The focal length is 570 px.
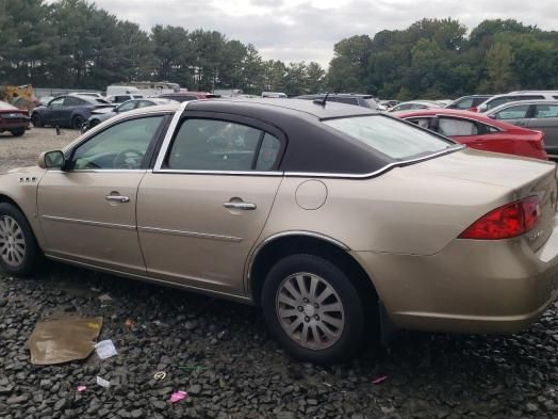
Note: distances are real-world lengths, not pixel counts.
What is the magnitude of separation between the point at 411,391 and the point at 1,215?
153 inches

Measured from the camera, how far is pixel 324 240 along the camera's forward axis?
10.6 ft

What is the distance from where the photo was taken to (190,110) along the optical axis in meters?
4.09

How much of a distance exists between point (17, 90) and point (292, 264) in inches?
1496

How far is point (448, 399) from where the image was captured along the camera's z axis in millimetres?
3109

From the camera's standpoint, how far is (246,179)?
3.60 metres

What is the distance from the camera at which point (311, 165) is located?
11.2ft

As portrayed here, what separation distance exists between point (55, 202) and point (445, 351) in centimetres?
319

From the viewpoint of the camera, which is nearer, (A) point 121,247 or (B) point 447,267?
(B) point 447,267

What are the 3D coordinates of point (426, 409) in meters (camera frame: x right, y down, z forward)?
(0.79, 1.07, 3.02)

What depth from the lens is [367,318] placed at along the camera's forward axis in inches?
129

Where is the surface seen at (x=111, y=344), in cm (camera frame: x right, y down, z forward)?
(-113, 91, 382)

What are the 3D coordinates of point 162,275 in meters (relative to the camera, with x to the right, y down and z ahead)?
(-0.83, 0.47, 4.04)

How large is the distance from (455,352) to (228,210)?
5.63ft

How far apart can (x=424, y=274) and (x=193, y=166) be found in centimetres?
176

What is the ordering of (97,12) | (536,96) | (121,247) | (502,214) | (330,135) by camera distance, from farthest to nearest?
(97,12) → (536,96) → (121,247) → (330,135) → (502,214)

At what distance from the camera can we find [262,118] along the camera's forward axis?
3.72 meters

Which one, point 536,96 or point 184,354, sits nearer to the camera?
point 184,354

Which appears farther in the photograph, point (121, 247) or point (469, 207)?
point (121, 247)

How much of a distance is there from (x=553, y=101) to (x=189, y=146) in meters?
12.2

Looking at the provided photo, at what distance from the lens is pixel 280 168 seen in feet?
11.6

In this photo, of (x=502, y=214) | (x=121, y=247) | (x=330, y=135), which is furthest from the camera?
(x=121, y=247)

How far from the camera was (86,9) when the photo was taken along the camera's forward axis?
71.8 metres
